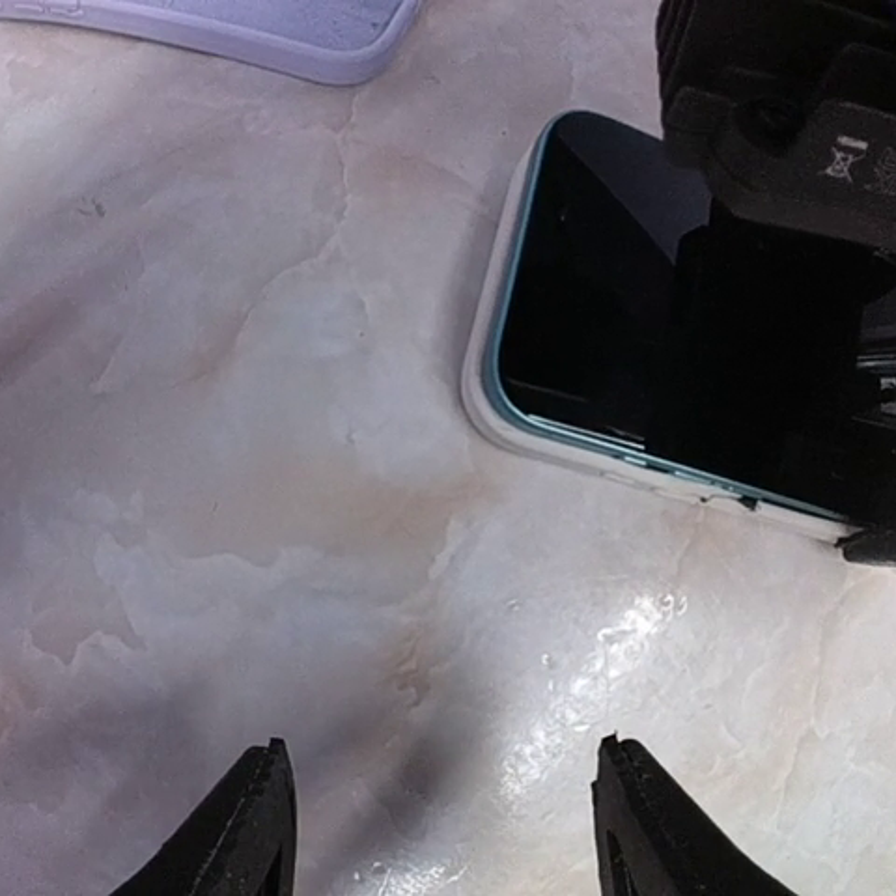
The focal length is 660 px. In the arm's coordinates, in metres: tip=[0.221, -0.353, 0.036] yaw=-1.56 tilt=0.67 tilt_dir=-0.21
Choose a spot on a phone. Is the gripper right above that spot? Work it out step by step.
Phone: pixel (671, 346)
Spot straight below the gripper: (416, 732)
Error right in the image ~ 0.049 m
Error up in the image ~ 0.075 m
Image right, in the arm's axes = (cos(yaw), sin(yaw)) = (cos(-1.56), sin(-1.56)) = (0.011, -1.000)
Image up, in the arm's axes = (-sin(yaw), cos(yaw)) = (1.000, 0.011)
Move = error right * image right + error up * image up = 0.049 * (0.011, -1.000) + 0.075 * (1.000, 0.011) = (0.076, -0.048) m
New position = tip + move = (0.221, -0.353) + (0.076, -0.048) = (0.297, -0.401) m
Distance to move = sqrt(0.076**2 + (-0.048)**2) = 0.090 m
Lined up (within 0.02 m)? 0.090 >= 0.02, so no
